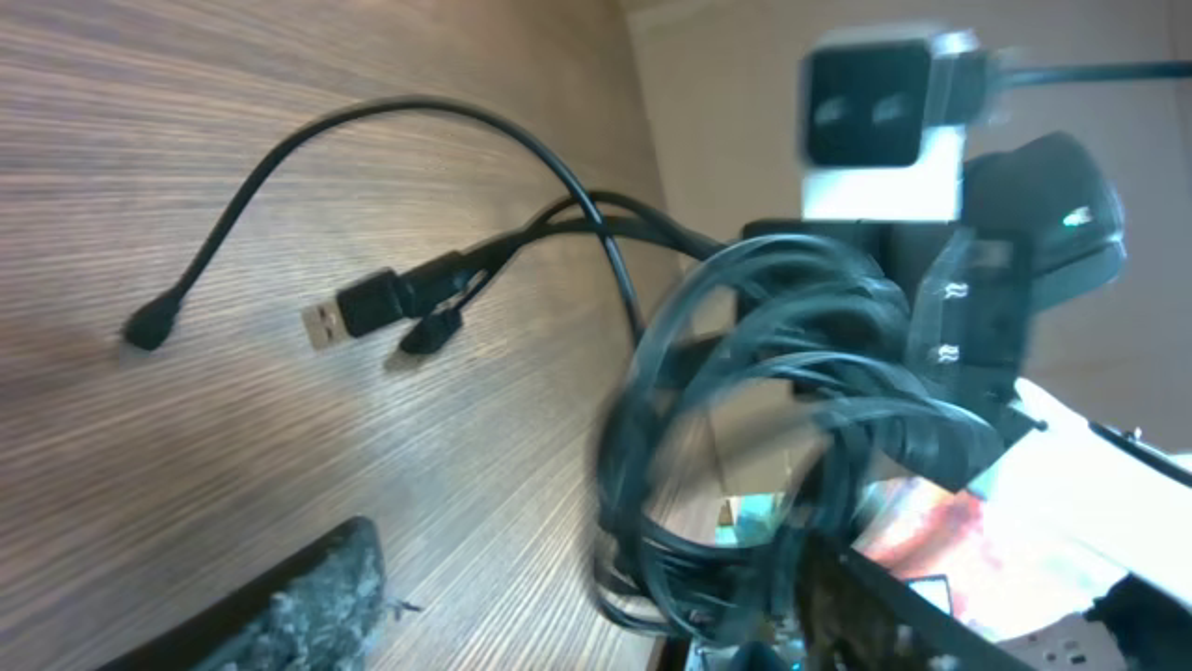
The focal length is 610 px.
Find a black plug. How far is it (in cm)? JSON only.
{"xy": [146, 328], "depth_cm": 18.4}
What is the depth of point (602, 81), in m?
0.708
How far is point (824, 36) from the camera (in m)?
0.824
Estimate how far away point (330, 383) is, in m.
0.252
